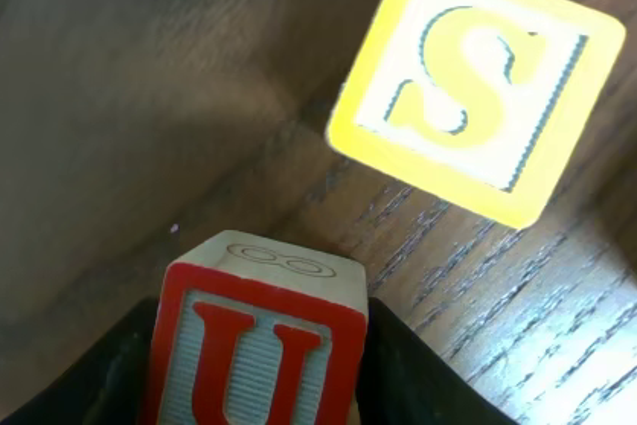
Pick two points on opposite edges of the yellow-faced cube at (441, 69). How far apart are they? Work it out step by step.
Real size ≈ 3.0 cm
Edge pixels: (368, 36), (579, 131)
Size in pixels = √((579 - 368)² + (131 - 36)²) = 231 px
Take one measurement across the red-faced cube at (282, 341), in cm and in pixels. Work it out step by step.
Real size ≈ 2.9 cm
Edge pixels: (158, 323), (361, 353)
Size in pixels = √((361 - 158)² + (353 - 323)²) = 205 px
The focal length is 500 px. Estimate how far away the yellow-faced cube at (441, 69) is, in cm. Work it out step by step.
Depth = focal length · real size / size in pixels = 500 · 3.0 / 231 = 6.5 cm
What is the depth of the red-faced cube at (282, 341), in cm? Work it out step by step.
Depth = focal length · real size / size in pixels = 500 · 2.9 / 205 = 7.1 cm
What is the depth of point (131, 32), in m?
0.11
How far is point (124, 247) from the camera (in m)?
0.11
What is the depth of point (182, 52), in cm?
10.7
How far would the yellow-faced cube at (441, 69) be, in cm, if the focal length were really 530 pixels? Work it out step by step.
Depth = focal length · real size / size in pixels = 530 · 3.0 / 231 = 6.9 cm
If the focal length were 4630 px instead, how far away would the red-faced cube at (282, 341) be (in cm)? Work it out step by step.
Depth = focal length · real size / size in pixels = 4630 · 2.9 / 205 = 65.5 cm
